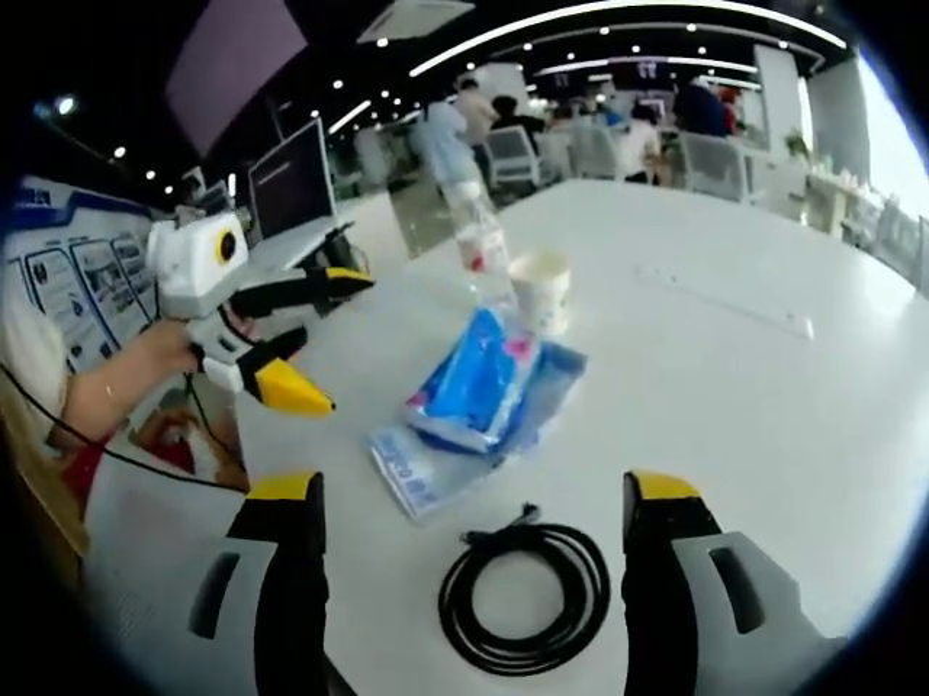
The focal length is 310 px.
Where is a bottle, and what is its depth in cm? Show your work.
Location: (479, 231)
Endpoints: (459, 250), (505, 241)
Size in pixels = sqrt((505 - 459)^2 + (250 - 241)^2) = 47 px
Real size ≈ 5.8 cm
Distance from the camera = focal length * real size / size in pixels = 310 * 5.8 / 47 = 38.3 cm
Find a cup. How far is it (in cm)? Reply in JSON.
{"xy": [543, 286], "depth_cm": 30.8}
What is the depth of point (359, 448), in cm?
29.3
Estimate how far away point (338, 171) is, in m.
4.376
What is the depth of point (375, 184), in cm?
474.4
